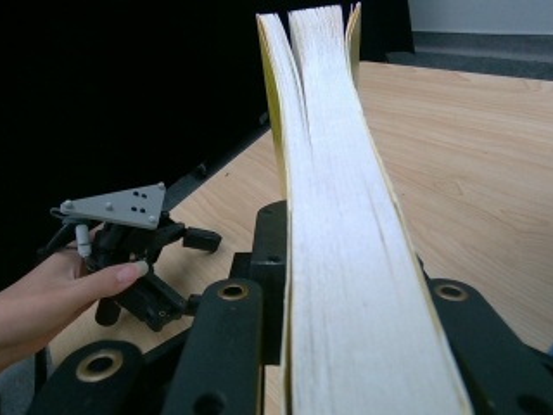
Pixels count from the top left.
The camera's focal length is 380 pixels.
From the camera's point of view, is point x=458, y=33 more than 2000mm away? Answer: Nope.
Tell me the distance from the viewpoint to point x=211, y=165. Answer in a sentence. Answer: Measured from the camera, point x=211, y=165 is 1703mm away.
Is point x=552, y=99 more than 200mm from where the picture was taken? Answer: Yep.
Please report the distance between the lens and point x=417, y=346. Answer in a sentence. Answer: The range from the camera to point x=417, y=346 is 60mm.
